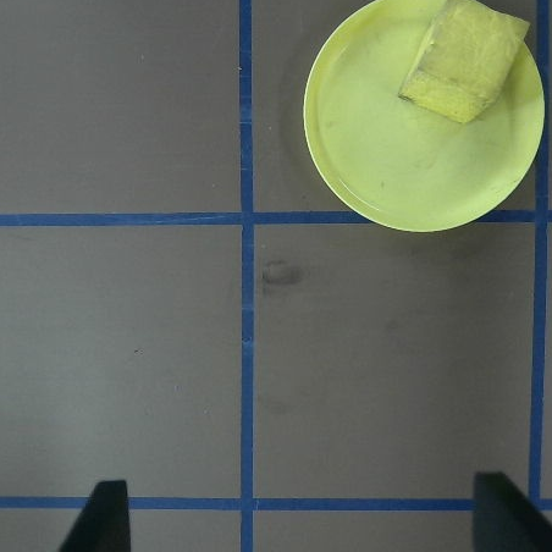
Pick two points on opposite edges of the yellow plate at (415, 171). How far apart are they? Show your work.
Actual size ~ 18.5 cm
Edges: (323, 48), (518, 182)
Size in pixels = sqrt((518 - 323)**2 + (182 - 48)**2) = 237 px
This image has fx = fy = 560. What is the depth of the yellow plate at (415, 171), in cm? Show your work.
Depth = focal length * actual size / size in pixels = 560 * 18.5 / 237 = 43.7 cm
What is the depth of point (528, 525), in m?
0.118
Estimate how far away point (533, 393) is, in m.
0.463
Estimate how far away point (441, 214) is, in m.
0.448
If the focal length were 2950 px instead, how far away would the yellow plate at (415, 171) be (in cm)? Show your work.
Depth = focal length * actual size / size in pixels = 2950 * 18.5 / 237 = 230.3 cm
